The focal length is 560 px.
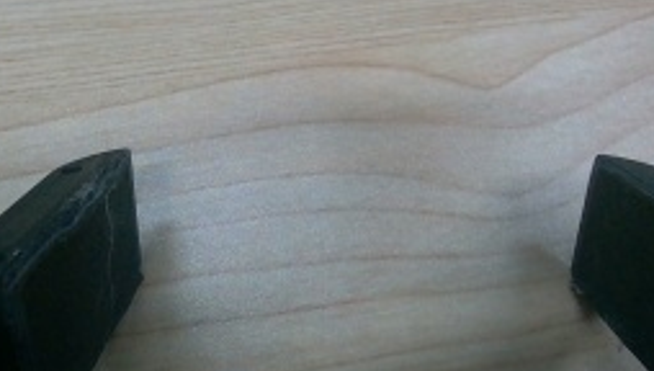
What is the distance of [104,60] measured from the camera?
12.1cm

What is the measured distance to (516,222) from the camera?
10.8cm

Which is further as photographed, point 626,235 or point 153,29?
point 153,29

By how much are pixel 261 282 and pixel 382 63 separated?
2.15 inches

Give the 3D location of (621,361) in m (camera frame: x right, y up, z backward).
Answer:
(0.050, -0.030, -0.098)

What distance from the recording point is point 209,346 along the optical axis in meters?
0.096

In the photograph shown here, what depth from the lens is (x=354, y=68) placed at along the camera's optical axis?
12.2 centimetres

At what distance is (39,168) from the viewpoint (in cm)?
10.9

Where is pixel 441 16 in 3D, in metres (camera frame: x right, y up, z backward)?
(0.026, 0.039, -0.129)

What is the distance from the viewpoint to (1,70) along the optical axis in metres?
0.118

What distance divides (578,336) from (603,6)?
7.8 cm

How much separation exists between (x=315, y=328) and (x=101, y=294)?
0.123 ft

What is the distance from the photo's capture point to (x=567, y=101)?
0.393 feet

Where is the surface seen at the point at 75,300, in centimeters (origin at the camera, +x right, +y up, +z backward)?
(-3.2, -1.5, -7.0)

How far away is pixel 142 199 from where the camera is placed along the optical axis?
0.350 feet

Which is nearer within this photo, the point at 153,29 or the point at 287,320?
the point at 287,320

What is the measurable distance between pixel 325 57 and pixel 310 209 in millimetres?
36

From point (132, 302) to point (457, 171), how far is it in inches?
2.61

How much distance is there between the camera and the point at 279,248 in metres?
0.104

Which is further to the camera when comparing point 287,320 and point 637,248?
point 287,320

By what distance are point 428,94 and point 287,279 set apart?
0.050 meters

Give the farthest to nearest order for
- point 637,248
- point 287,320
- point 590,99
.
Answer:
point 590,99 > point 287,320 > point 637,248

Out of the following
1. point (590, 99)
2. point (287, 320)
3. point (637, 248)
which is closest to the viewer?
point (637, 248)
